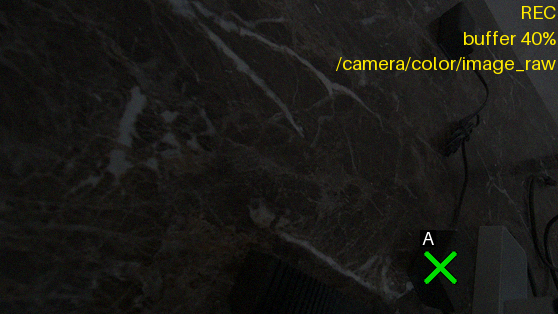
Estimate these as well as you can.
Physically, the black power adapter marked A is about 6 centimeters in length.
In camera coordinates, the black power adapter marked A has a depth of 18 centimeters.
